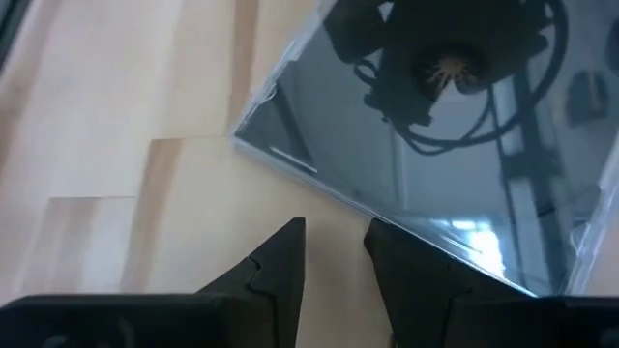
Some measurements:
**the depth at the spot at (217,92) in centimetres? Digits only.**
13.9

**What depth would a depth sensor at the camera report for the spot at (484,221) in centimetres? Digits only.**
11.1

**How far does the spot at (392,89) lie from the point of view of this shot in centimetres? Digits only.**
12.9

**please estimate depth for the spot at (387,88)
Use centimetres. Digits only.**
12.9

